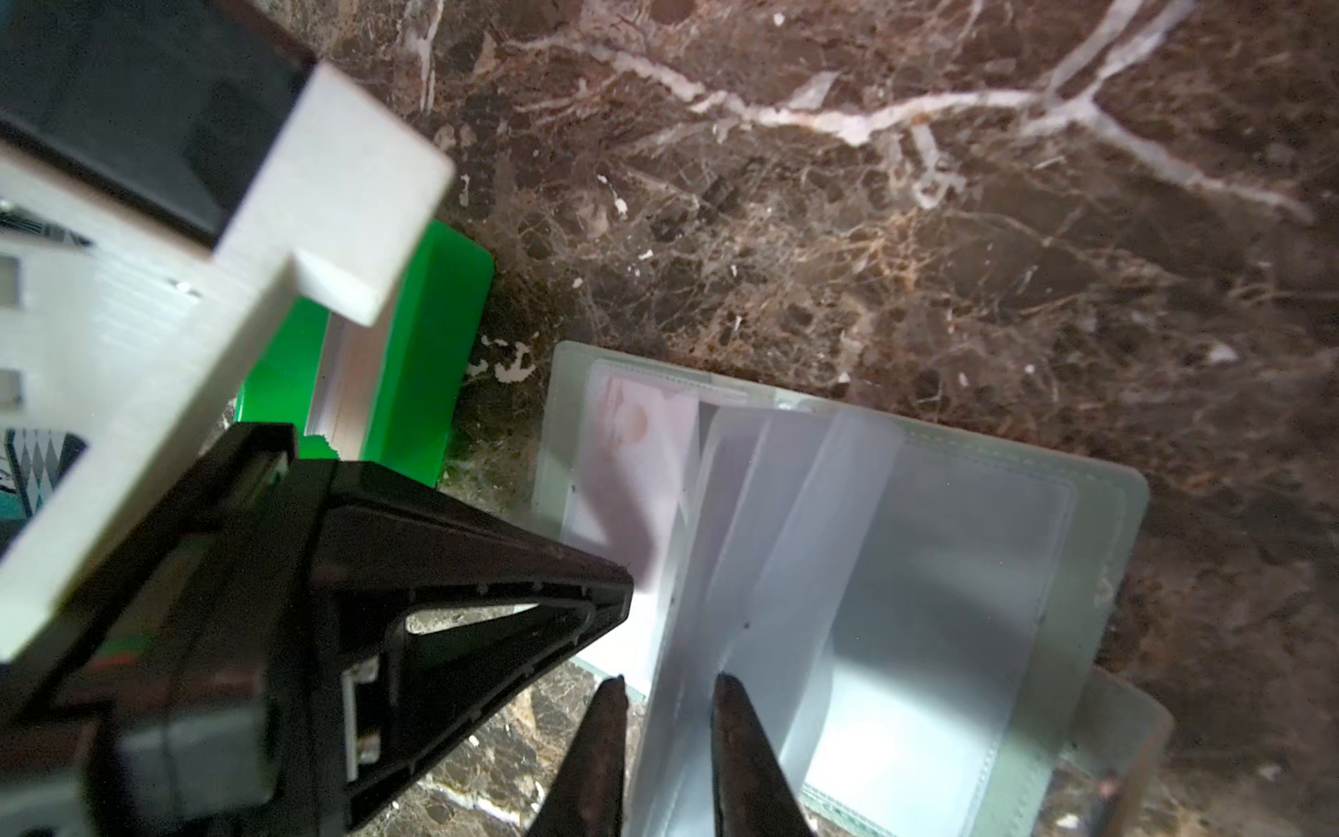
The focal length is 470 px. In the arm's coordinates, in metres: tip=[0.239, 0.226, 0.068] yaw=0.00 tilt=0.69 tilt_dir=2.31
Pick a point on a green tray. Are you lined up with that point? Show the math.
Green tray: pixel (435, 325)
Going straight down, the gripper lands at: (677, 685)
Offset right in the picture: about -0.109 m
Offset up in the picture: about 0.090 m
Picture right, in the arm's axes = (cos(yaw), sin(yaw)) = (cos(0.00), sin(0.00)) = (1.000, 0.000)
Picture up, in the arm's axes = (-sin(yaw), cos(yaw)) = (0.000, 1.000)
Move = offset right * picture right + offset up * picture up = -0.109 * (1.000, 0.000) + 0.090 * (0.000, 1.000) = (-0.109, 0.090) m
New position = tip + move = (0.239, 0.226) + (-0.109, 0.090) = (0.130, 0.316) m
Distance to move = sqrt((-0.109)^2 + 0.090^2) = 0.141 m
Lined up (within 0.02 m)? 0.141 >= 0.02, so no
